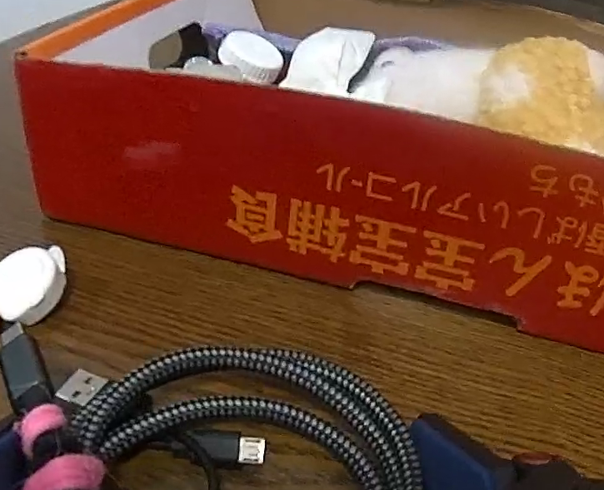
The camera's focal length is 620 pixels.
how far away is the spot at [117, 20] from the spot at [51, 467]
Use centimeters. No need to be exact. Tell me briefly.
Roughly 21 centimetres.
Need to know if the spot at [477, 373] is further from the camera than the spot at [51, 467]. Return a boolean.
True
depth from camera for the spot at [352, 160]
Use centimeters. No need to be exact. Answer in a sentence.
I'd estimate 18 centimetres.
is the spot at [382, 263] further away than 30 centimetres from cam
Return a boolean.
False
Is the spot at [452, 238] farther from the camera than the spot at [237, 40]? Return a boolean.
False
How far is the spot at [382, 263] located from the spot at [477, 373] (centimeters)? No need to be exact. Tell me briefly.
Approximately 5 centimetres.
